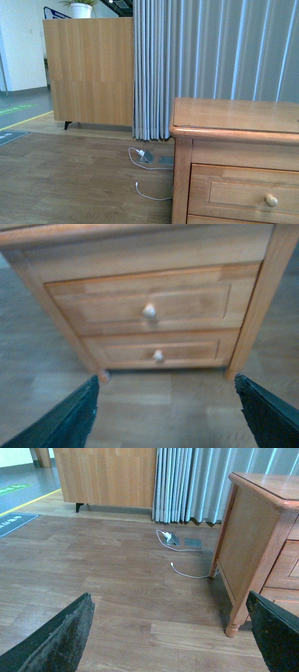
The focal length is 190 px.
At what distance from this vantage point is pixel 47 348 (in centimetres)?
81.5

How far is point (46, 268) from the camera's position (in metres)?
0.311

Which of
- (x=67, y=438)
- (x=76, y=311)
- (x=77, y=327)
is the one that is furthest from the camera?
(x=77, y=327)

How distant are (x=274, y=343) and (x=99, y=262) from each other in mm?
646

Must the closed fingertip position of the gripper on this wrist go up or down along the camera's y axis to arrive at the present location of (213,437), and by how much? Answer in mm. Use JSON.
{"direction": "down", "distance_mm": 241}

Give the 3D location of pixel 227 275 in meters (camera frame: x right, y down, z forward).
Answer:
(0.127, -0.103, 0.300)

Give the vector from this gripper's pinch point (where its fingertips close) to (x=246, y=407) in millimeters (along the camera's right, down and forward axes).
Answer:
(40, 12, -10)

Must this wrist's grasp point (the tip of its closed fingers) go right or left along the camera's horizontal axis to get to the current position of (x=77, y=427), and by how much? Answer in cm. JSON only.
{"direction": "left", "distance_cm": 3.7}

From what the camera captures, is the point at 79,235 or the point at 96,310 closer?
the point at 79,235

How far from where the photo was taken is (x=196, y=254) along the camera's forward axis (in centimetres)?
27.5

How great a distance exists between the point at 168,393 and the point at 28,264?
488mm

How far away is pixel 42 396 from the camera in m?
0.654

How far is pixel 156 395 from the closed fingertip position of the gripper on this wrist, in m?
0.516

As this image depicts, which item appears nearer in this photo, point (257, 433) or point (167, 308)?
point (257, 433)

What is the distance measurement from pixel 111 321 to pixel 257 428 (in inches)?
13.72

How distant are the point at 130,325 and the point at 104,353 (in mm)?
144

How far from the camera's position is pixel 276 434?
0.240 feet

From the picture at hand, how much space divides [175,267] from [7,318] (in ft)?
3.627

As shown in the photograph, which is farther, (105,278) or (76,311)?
(76,311)

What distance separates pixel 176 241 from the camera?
0.864 ft

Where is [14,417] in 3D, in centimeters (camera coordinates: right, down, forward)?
(-45.2, 26.7, 61.6)

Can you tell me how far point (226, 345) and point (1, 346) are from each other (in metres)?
0.980

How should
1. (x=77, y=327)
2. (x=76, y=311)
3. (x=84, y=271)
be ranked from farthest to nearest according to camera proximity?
(x=77, y=327) → (x=76, y=311) → (x=84, y=271)

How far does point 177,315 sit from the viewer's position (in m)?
0.371

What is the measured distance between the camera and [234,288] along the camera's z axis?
318mm

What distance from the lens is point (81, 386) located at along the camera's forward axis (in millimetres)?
87

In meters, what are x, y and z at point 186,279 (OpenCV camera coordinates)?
(0.061, -0.098, 0.309)
